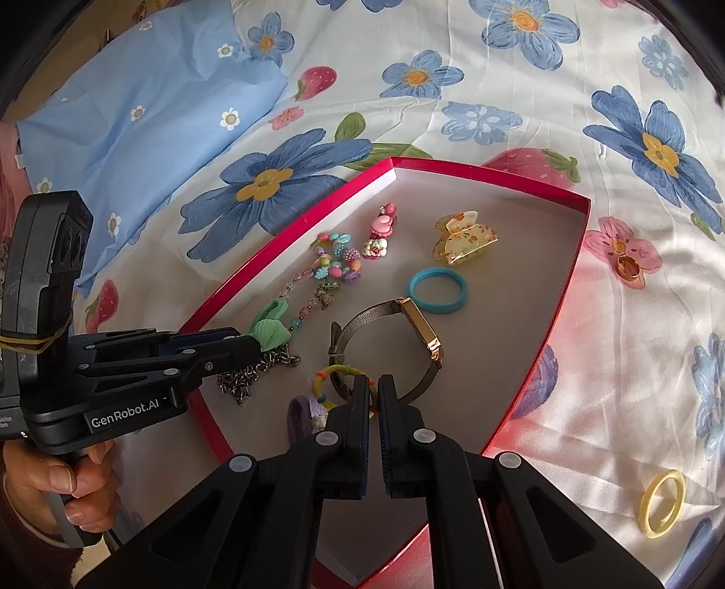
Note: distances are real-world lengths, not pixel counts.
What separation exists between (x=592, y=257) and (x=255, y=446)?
0.27 metres

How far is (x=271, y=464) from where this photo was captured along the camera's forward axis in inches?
2.75

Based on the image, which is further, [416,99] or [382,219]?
[416,99]

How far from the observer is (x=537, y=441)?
104 mm

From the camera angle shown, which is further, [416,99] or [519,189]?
[416,99]

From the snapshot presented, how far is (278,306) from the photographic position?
189 millimetres

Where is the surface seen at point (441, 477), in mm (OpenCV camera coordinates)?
(19, 42, 60)

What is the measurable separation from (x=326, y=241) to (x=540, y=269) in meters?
0.17

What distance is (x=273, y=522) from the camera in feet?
0.15

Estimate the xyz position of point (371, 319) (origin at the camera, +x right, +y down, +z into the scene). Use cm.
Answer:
(0.2, 0.5, 17.1)

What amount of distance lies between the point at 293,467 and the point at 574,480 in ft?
0.41

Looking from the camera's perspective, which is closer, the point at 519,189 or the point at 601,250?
the point at 601,250

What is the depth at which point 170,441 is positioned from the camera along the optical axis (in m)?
0.15

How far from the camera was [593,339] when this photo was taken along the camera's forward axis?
12.7 centimetres

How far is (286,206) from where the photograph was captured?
0.916 feet

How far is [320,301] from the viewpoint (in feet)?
0.65

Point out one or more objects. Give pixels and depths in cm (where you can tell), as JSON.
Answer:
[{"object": "purple hair tie", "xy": [301, 418]}, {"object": "blue pillow", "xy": [150, 108]}, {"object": "gold watch", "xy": [421, 335], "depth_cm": 13.5}, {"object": "yellow band", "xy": [661, 503]}, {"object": "thin rainbow hair band", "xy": [333, 373]}, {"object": "blue ring", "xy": [437, 290]}]

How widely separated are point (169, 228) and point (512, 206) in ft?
1.49
